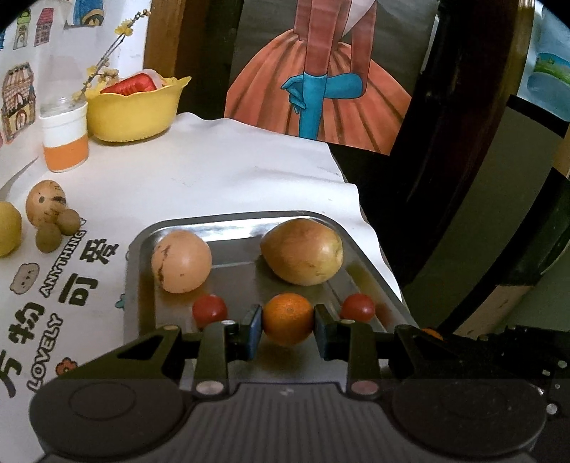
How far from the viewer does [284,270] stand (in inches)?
7.82

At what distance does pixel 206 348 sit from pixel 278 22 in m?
0.821

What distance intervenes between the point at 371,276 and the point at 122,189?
0.301m

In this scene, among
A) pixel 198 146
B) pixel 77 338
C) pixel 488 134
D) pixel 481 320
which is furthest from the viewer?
pixel 481 320

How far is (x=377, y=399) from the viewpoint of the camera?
54 mm

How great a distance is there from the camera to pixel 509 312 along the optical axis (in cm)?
66.5

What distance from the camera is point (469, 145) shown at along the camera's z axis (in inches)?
25.09

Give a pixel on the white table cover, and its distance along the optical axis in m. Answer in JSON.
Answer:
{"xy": [214, 171], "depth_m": 0.349}

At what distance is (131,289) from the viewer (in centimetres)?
16.8

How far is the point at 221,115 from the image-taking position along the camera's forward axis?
29.01 inches

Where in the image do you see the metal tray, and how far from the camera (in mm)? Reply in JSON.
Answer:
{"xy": [235, 228], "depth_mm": 250}

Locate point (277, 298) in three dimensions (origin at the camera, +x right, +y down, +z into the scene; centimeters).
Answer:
(-0.5, 3.0, 15.0)

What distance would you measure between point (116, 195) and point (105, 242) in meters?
0.088

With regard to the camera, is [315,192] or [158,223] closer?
[158,223]

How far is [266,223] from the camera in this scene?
261 millimetres

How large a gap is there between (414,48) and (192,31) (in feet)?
2.245

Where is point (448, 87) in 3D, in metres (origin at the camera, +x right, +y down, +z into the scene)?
(0.580, -0.572, 0.689)

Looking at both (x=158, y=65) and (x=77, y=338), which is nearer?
(x=77, y=338)

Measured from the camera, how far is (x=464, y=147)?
0.661 meters
